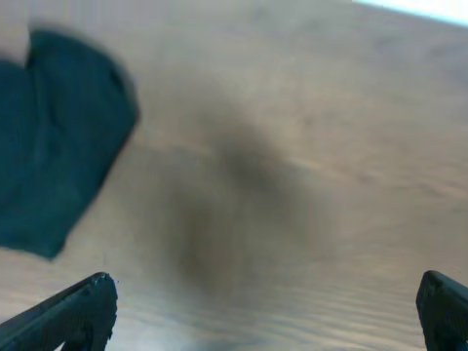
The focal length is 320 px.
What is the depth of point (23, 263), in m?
0.291
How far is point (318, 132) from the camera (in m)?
0.407
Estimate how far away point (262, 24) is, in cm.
47.4
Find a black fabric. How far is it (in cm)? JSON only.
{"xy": [40, 116], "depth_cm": 30.1}
